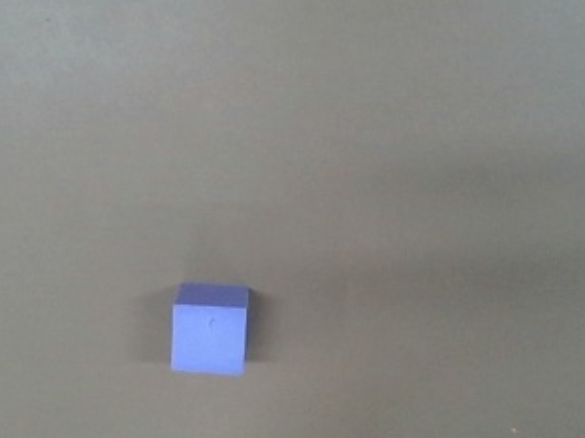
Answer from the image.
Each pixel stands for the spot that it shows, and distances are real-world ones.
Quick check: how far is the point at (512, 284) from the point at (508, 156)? Approx. 11.3 centimeters
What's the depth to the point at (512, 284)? Approx. 66.2 centimeters
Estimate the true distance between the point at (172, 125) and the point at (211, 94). Approx. 4.3 centimeters
